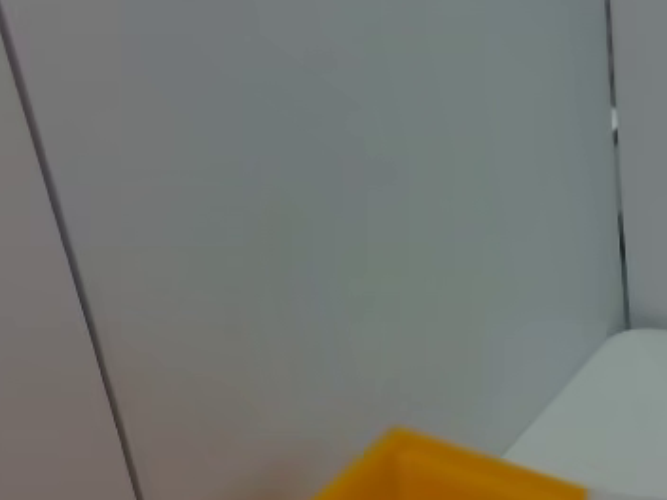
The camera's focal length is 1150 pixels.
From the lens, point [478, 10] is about 22 inches away.
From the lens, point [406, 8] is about 20 inches away.
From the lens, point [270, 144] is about 18 inches away.
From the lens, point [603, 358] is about 28 inches away.
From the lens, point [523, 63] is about 24 inches away.
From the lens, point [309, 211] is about 19 inches away.
